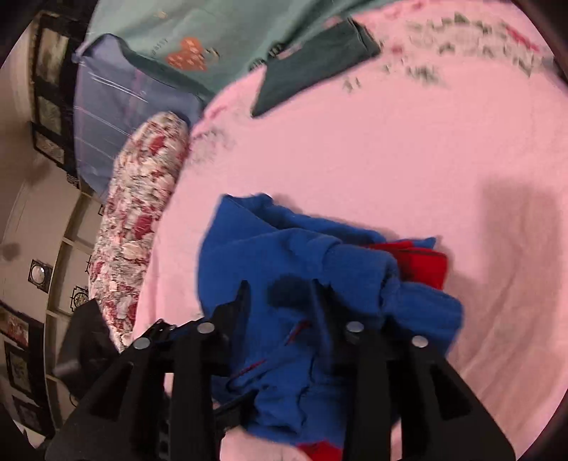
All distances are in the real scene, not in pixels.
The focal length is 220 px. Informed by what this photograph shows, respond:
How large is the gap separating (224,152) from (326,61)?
27.8 centimetres

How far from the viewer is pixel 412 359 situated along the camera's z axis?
53mm

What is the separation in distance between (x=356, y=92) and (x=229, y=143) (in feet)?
0.965

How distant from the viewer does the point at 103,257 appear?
22.13 inches

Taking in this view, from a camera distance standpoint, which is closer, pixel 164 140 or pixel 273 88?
pixel 273 88

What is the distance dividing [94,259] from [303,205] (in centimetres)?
85.8

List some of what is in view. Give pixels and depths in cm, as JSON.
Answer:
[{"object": "floral bolster", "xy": [138, 227], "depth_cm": 53.0}]

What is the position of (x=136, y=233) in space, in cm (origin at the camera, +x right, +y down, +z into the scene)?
(-41.0, 0.6, 52.3)

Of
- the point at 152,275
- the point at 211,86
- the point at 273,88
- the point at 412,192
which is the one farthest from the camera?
the point at 211,86

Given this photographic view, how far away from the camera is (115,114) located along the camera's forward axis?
2.111 ft

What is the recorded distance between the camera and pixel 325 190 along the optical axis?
209mm

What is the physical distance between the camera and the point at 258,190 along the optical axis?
0.951ft

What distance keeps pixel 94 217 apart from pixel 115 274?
83.61 inches

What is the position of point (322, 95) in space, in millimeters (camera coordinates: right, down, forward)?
(61, -202, 275)

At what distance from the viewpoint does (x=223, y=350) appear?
0.066 metres

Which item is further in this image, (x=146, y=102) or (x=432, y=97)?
(x=146, y=102)

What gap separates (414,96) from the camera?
0.168 metres

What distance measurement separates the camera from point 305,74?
297 millimetres
